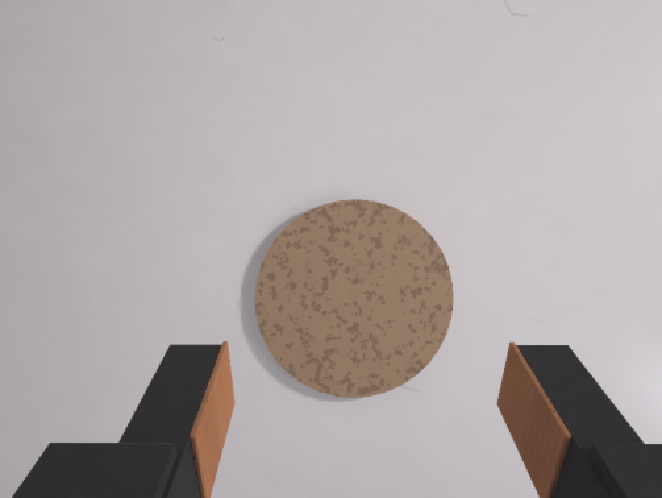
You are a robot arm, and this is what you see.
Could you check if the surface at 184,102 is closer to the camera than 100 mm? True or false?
False.

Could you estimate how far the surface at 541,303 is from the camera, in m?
0.241 m.

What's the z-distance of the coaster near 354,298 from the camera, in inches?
9.1 in.

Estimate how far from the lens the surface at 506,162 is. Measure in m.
0.236 m.

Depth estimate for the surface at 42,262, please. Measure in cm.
22.7 cm.

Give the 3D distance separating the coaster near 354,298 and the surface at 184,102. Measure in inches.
5.2 in.

